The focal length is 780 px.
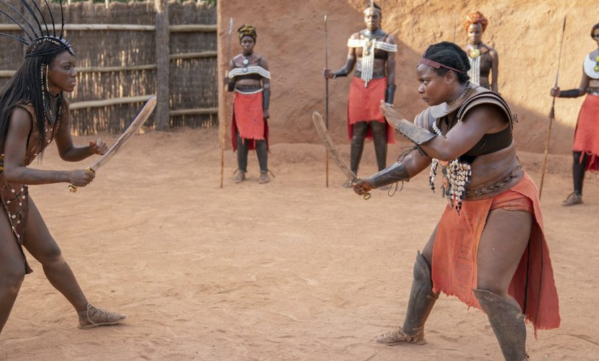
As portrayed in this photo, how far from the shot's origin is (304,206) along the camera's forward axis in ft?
26.0

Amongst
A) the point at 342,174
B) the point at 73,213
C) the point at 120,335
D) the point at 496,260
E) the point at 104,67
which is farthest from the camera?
the point at 104,67

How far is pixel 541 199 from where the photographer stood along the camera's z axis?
872 cm

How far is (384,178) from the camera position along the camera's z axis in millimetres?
3823

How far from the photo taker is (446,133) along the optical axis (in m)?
3.65

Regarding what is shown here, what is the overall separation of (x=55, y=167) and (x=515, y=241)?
25.0ft

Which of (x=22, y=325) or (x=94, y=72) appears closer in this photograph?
(x=22, y=325)

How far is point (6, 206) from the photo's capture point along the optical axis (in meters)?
3.82

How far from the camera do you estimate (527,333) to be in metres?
4.70

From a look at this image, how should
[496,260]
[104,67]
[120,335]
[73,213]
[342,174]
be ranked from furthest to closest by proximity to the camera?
[104,67] > [342,174] > [73,213] > [120,335] > [496,260]

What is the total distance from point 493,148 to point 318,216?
3955 mm

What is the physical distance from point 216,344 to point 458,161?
161 cm

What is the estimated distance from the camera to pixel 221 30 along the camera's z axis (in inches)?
424

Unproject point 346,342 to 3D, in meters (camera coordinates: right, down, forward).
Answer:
(0.25, 0.88, 4.25)

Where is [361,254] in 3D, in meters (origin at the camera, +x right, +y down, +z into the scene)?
(0.48, 0.57, 6.09)

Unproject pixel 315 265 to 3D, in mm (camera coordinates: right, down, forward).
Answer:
(115, 623, 5776)

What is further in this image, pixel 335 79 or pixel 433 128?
pixel 335 79

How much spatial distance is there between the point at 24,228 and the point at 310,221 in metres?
3.65

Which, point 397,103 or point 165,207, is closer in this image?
point 165,207

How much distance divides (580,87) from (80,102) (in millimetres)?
7551

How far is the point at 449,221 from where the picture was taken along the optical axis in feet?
12.7

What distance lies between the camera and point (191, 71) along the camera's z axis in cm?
1333

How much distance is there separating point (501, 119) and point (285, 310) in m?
1.88
